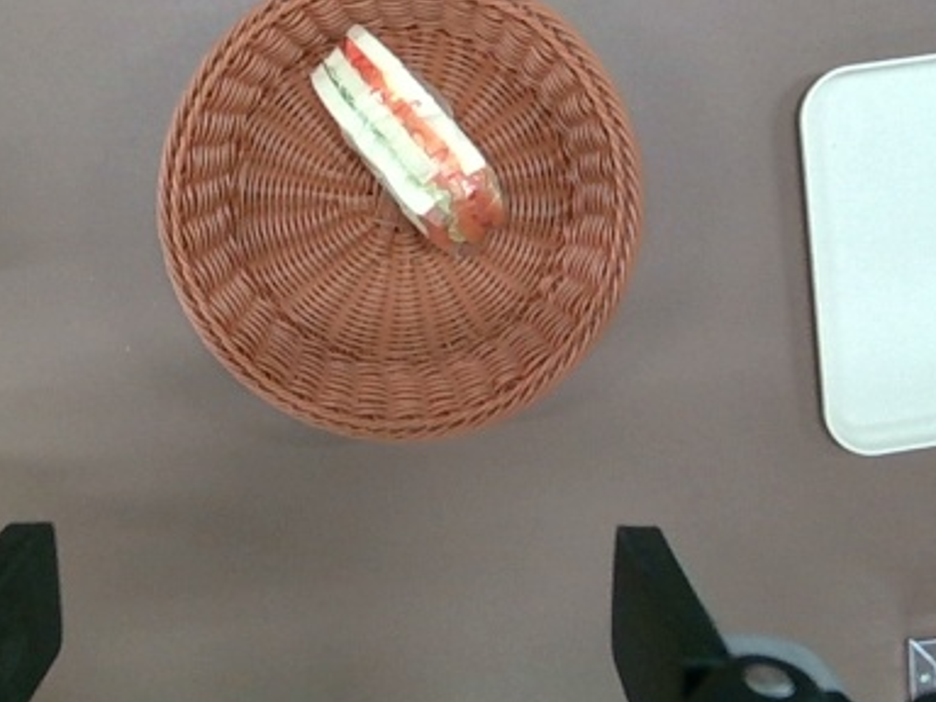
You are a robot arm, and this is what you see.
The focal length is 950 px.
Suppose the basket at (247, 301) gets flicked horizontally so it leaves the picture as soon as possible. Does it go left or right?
Left.
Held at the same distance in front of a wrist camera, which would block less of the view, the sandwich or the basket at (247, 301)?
The sandwich.
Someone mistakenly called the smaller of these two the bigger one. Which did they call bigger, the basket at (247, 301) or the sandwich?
The sandwich.
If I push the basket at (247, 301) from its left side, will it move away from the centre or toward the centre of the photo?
Toward the centre.
